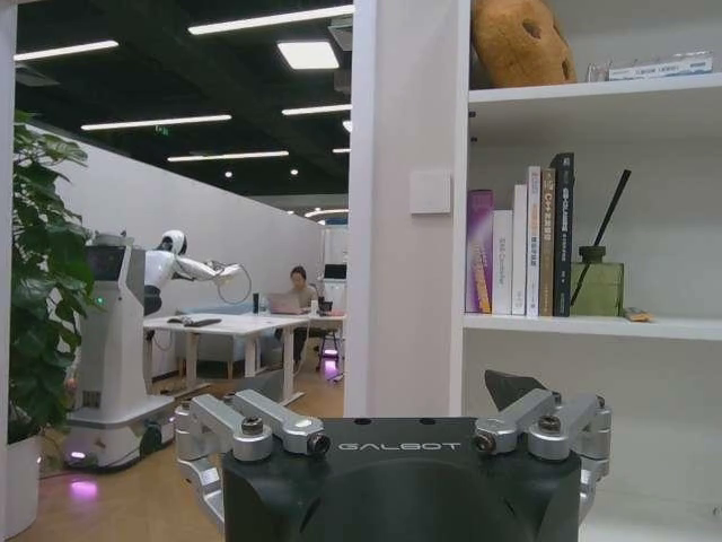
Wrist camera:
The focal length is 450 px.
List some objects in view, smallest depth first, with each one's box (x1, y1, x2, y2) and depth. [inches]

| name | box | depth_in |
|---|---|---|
| brown wooden mask | [473, 0, 576, 87] | 25.6 |
| clear plastic box | [587, 51, 714, 82] | 26.4 |
| book | [551, 152, 575, 316] | 27.0 |
| book | [539, 168, 556, 316] | 27.3 |
| book | [526, 166, 542, 317] | 27.5 |
| book | [512, 184, 528, 315] | 27.7 |
| book | [492, 210, 513, 315] | 28.2 |
| book | [466, 190, 494, 314] | 28.6 |
| green glass bottle | [571, 246, 624, 316] | 28.7 |
| white wall switch | [410, 171, 451, 215] | 36.6 |
| green leafy plant | [8, 112, 94, 444] | 70.6 |
| white plant pot | [5, 436, 41, 539] | 73.7 |
| white robot | [63, 230, 241, 470] | 94.3 |
| laptop | [267, 294, 303, 315] | 177.7 |

